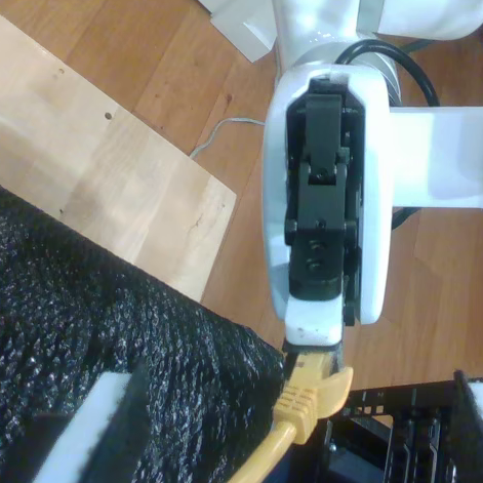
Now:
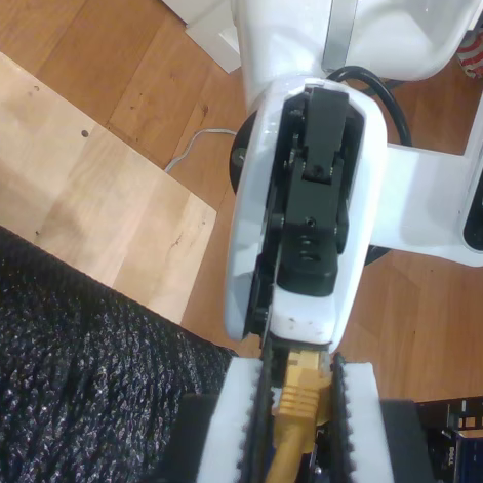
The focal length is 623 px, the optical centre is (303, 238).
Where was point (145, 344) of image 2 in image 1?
[164, 318]
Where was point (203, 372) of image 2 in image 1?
[220, 348]
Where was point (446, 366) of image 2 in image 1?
[468, 358]
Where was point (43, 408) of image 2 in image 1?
[65, 377]
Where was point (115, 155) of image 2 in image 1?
[137, 137]
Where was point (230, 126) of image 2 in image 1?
[253, 115]
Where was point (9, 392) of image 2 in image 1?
[32, 360]
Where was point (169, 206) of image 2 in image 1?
[190, 188]
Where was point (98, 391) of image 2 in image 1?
[118, 362]
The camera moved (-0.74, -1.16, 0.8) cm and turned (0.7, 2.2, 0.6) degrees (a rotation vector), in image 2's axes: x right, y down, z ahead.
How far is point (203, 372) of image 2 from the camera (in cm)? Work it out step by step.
Match in image 1: (220, 348)
Lens distortion: small
With the camera's turn undone = (220, 348) rotated by (-0.7, -2.2, -0.6) degrees = (197, 358)
Disparity in y = 358 − 372 = -14 px
Pixels from centre = 358 − 238 = 120 px
Depth = (focal length × move down − pixels from centre × move ahead) / disparity = (623 × (-1.16) − 120 × 0.8) / (-14) = (-722.68 − 96) / (-14) = -818.68 / (-14) = 58.5 cm
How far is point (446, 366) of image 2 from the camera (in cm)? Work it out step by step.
Match in image 1: (468, 358)
Lens distortion: small
With the camera's turn undone = (468, 358) rotated by (-0.7, -2.2, -0.6) degrees = (444, 363)
Disparity in y = 363 − 366 = -3 px, too small to triangulate
Depth ≈ 251.6 cm
